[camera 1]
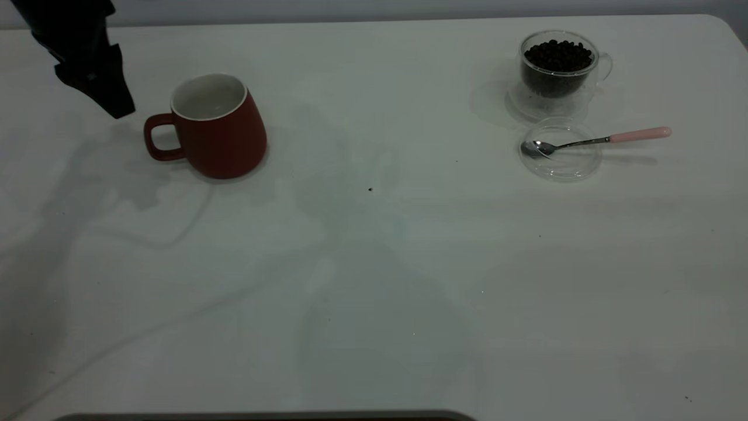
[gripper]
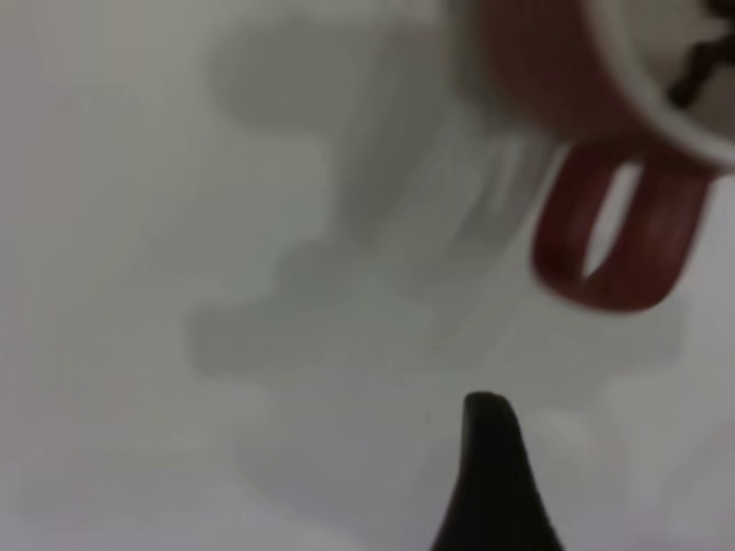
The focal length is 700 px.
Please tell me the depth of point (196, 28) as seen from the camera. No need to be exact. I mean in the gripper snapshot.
approx. 0.20 meters
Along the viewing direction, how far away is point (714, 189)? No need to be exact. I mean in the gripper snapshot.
approx. 0.22 meters
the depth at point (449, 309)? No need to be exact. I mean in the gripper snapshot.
approx. 0.23 meters
